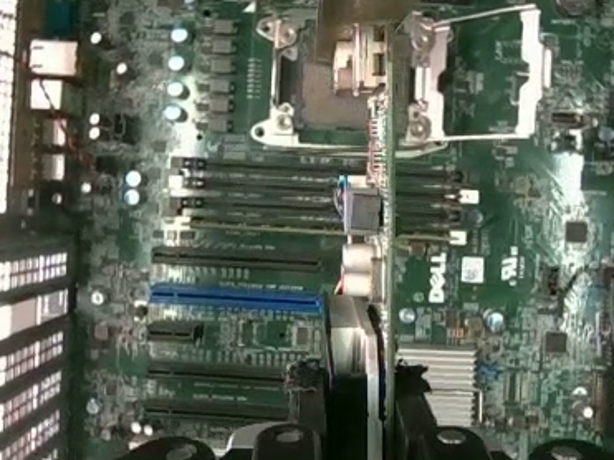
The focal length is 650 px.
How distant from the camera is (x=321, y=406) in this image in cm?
13.0

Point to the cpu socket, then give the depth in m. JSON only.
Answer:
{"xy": [472, 73], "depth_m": 0.337}

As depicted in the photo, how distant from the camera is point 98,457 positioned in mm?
358

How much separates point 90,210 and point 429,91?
19.1 centimetres

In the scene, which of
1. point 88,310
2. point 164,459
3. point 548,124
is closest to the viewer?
point 164,459

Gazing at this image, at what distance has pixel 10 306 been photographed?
11.37 inches

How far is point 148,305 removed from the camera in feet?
1.159

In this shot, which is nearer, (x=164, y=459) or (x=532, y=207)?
(x=164, y=459)

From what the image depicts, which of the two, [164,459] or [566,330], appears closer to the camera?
[164,459]

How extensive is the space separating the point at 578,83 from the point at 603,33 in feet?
0.097

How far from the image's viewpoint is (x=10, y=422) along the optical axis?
0.964 ft

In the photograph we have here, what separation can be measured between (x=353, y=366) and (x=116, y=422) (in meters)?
0.251

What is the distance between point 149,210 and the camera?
35.1cm

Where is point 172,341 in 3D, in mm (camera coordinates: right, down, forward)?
(-70, 58, 346)

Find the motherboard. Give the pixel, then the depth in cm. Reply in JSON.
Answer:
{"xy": [523, 224], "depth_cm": 33.8}

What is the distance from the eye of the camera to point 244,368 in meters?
0.351

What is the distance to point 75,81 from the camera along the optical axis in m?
0.332

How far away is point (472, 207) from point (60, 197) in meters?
0.216

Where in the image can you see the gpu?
[368, 287]

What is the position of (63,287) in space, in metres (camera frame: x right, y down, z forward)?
(-0.126, 0.029, 0.343)
